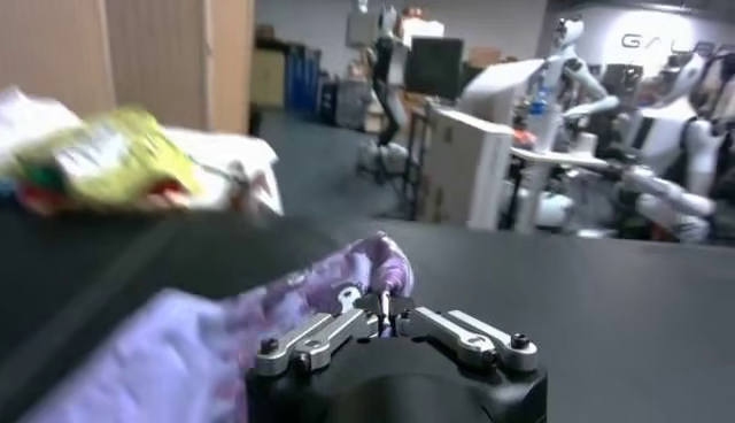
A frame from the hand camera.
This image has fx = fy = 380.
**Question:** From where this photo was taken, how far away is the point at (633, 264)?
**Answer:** 626 millimetres

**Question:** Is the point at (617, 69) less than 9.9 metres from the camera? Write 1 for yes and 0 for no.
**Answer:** 1

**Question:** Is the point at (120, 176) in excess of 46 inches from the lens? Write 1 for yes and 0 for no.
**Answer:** 0

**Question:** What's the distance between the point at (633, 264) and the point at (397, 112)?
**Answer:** 3177 millimetres

